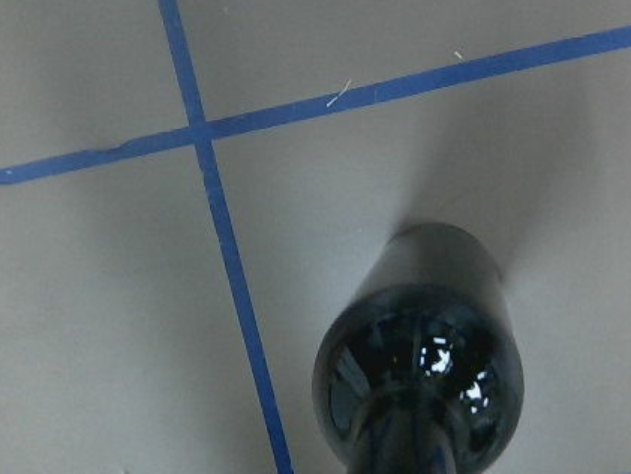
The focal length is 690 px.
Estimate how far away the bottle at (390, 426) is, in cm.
22.3
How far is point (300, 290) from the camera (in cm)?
39.1
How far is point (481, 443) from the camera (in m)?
0.22
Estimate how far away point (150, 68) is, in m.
0.37
